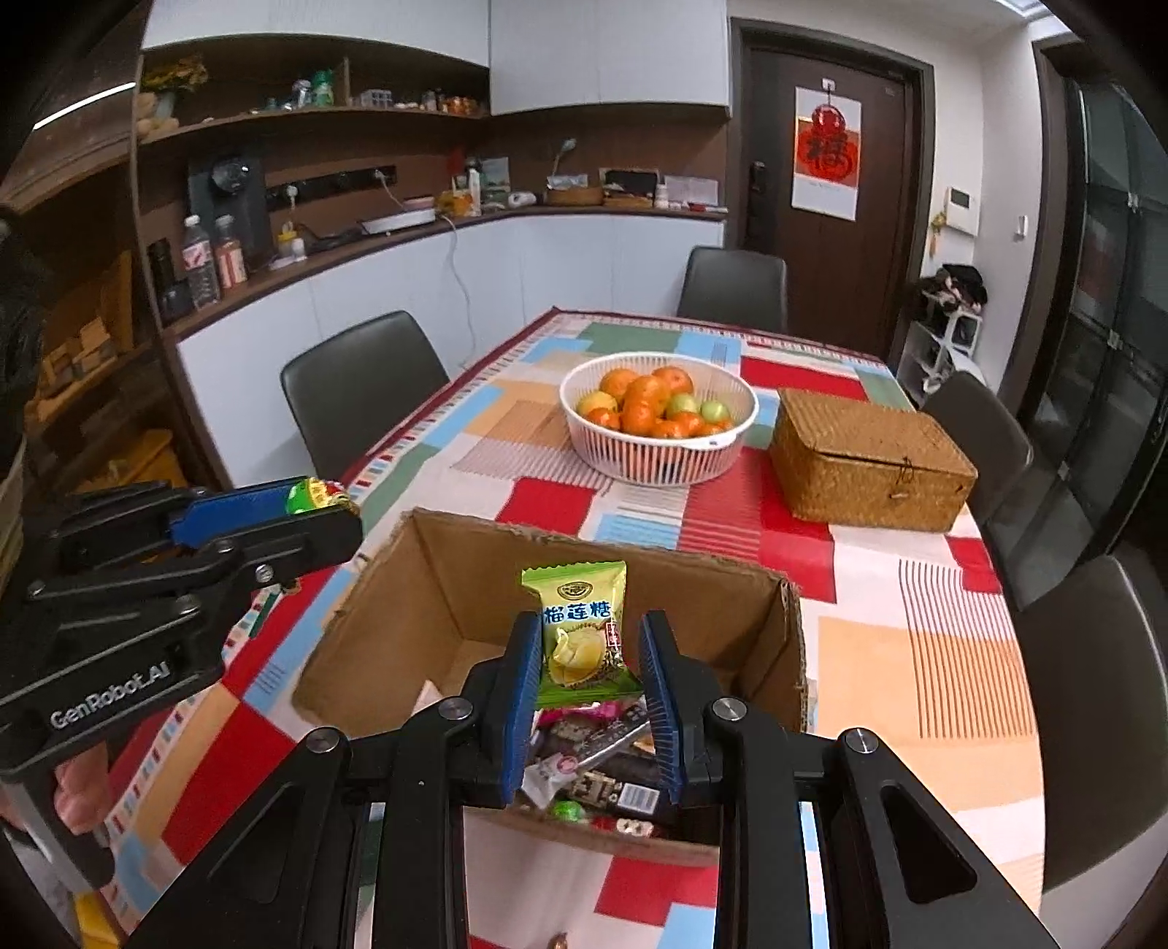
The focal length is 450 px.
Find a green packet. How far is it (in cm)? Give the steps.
Position in the image: (582, 598)
Edge pixels: (572, 564), (589, 703)
Size in the image = √((589 - 572)² + (703 - 564)²) = 140 px
True size ≈ 3.7 cm
Depth = focal length · true size / size in the image = 450 · 3.7 / 140 = 11.9 cm
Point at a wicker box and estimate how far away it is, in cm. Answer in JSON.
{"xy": [849, 463], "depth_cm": 41.8}
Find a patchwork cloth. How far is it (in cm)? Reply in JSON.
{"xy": [914, 657], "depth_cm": 32.7}
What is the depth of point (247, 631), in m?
0.352
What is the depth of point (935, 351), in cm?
151.0
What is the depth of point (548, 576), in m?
0.121
